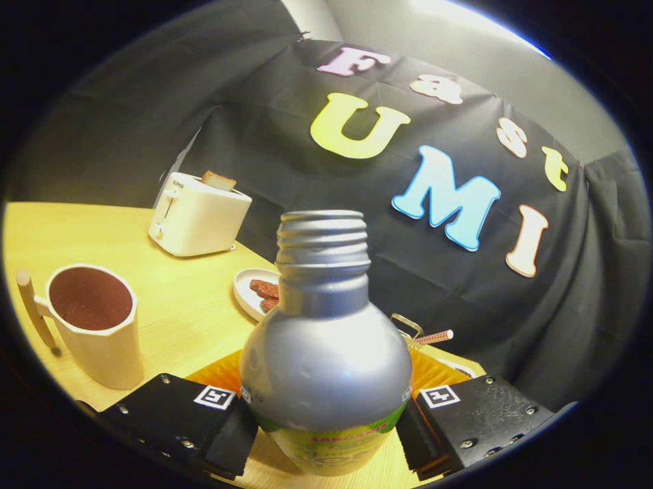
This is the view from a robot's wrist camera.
> State how much farther from the camera the wooden worktop near column 186, row 305 is than the surface at column 330, row 250. Answer in inches.
7.4
> Looking at this photo, what's the depth of the silver bottle near column 326, row 360, in inches?
2.4
> Compute the depth of the small plate near column 250, row 291 in camera coordinates. Answer in inches.
14.5
